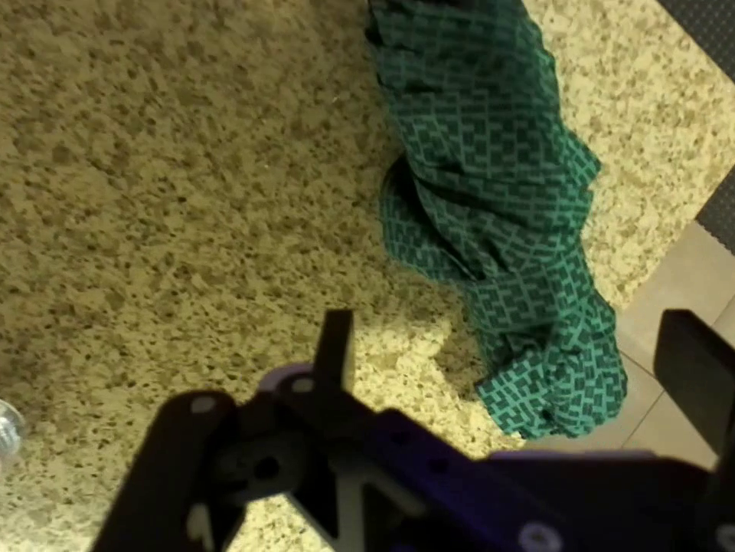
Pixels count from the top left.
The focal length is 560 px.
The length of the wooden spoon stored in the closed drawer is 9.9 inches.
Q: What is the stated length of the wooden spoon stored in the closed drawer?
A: The stated length of the wooden spoon is 9.9 inches.
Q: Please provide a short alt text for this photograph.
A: A crumpled green patterned cloth lies on a speckled countertop beneath a dark robotic gripper.
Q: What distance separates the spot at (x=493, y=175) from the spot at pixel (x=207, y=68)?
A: 12.6cm
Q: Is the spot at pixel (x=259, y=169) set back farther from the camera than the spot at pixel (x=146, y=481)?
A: yes
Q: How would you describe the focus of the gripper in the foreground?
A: Blurred and out of focus
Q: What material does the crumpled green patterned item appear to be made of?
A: Woven fabric
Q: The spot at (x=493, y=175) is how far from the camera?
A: 20.8cm
